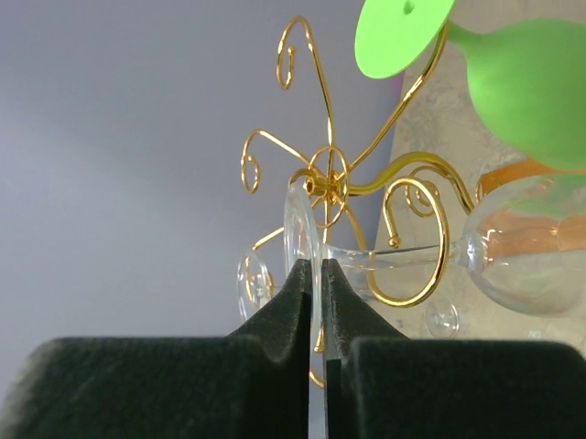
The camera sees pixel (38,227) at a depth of 56.3 cm.
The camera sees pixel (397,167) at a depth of 30.1 cm.
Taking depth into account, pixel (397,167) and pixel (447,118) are 34.5 cm apart.
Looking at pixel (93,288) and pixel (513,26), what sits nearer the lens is pixel (513,26).
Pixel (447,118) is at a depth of 58.8 cm.
